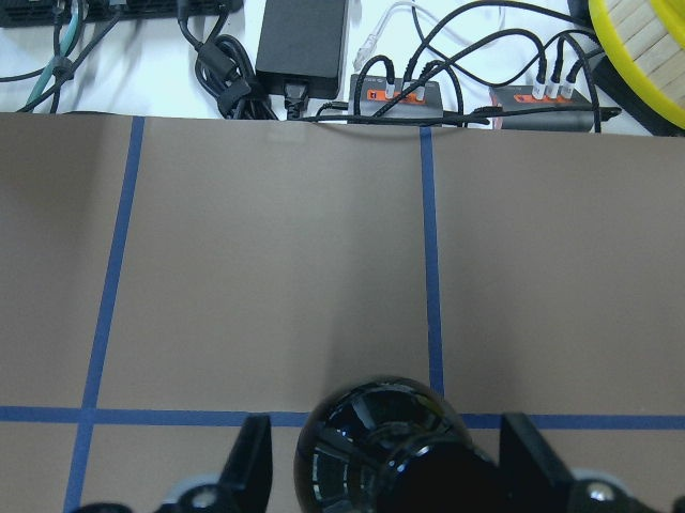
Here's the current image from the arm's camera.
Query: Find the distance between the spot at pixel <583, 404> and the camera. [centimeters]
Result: 35.3
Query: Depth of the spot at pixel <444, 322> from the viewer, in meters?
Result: 0.368
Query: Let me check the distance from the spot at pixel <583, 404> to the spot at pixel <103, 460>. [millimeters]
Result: 332
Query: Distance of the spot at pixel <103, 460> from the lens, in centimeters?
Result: 32.5
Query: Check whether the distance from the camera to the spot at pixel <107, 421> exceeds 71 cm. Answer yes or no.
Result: No.
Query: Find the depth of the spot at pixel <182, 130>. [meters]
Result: 0.408
